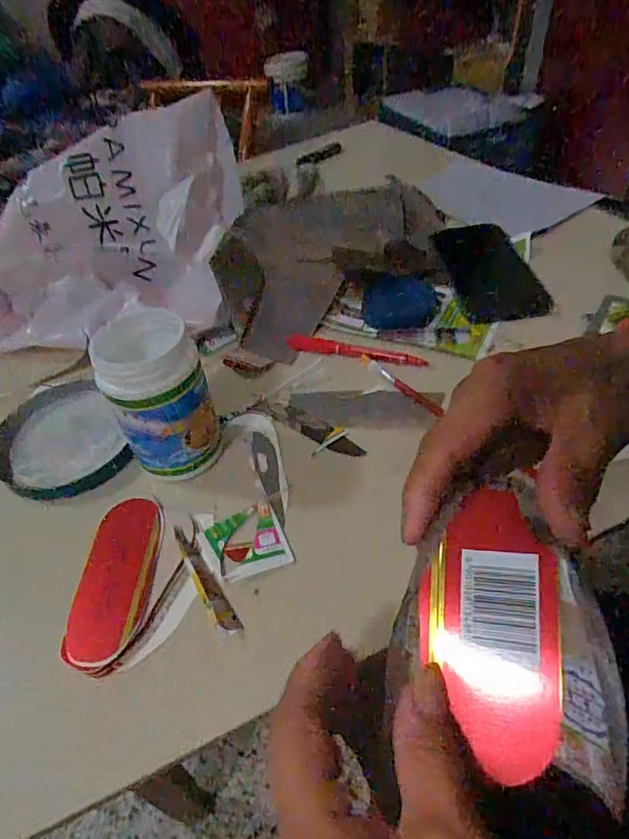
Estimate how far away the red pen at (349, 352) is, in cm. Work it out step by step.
Edge pixels: (287, 341), (426, 360)
True span across the view ≈ 13.1 cm
Apparent span = √((426 - 287)² + (360 - 341)²) = 140 px
Focal length ≈ 510 px
Depth = focal length · true span / apparent span = 510 · 13.1 / 140 = 47.7 cm
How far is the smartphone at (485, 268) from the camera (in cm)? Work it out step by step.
Edge pixels: (470, 225), (515, 321)
True span across the view ≈ 11.1 cm
Apparent span = √((515 - 470)² + (321 - 225)²) = 106 px
Depth = focal length · true span / apparent span = 510 · 11.1 / 106 = 53.4 cm
